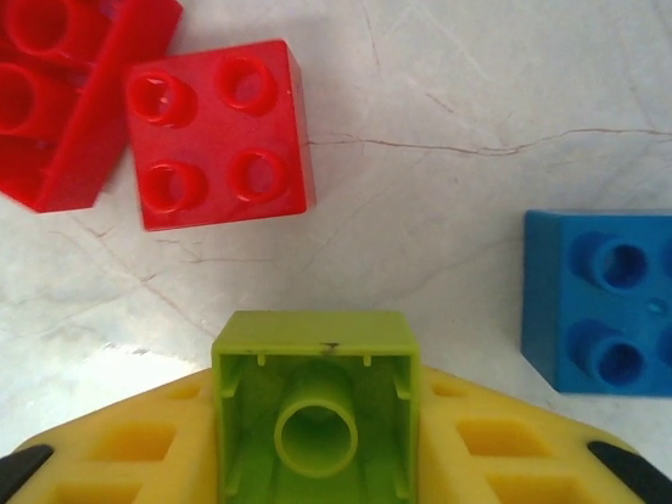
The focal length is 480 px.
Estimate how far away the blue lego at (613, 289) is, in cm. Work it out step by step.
Actual size: about 3.0 cm
Endpoints: (611, 394), (615, 214)
Size in the image = sqrt((615 - 611)^2 + (394 - 214)^2) = 180 px
Depth = focal length * actual size / size in the image = 480 * 3.0 / 180 = 8.0 cm
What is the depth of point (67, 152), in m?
0.09
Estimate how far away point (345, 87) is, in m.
0.10
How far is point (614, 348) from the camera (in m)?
0.08
